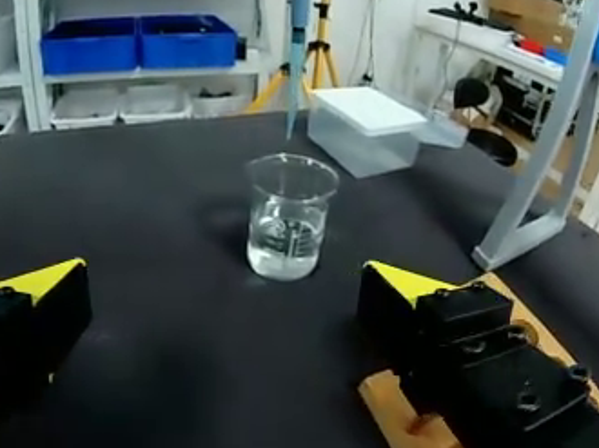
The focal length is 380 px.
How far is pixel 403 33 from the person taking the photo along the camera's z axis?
247.9 cm

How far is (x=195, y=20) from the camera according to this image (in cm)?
176.3

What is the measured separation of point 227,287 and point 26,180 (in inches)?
10.49

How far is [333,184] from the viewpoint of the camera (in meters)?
0.276

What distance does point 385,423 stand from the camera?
20.5 cm

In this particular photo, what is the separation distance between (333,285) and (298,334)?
0.058 metres

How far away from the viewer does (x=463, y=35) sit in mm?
1868

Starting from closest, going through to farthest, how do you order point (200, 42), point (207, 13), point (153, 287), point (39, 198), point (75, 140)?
point (153, 287) < point (39, 198) < point (75, 140) < point (200, 42) < point (207, 13)

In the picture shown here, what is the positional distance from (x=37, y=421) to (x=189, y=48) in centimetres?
151.3

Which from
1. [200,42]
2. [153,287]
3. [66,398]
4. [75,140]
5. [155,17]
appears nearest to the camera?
[66,398]

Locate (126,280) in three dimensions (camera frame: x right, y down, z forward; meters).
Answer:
(-0.131, 0.049, 0.276)

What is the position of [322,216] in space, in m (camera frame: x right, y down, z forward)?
(0.016, -0.005, 0.277)

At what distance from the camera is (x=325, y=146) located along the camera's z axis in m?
0.488

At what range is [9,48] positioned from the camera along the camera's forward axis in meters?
1.247

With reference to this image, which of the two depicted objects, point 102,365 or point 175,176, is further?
point 175,176

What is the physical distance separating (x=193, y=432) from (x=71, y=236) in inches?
8.20

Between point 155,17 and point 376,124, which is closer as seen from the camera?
point 376,124

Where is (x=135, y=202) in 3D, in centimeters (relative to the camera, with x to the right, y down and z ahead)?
(-16.1, -1.8, 35.5)

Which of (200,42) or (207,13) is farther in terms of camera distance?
(207,13)

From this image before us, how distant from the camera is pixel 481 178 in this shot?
47.7 centimetres

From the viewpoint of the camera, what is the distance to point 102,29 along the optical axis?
1588 millimetres

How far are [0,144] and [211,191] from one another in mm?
310

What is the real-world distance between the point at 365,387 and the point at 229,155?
1.070 feet
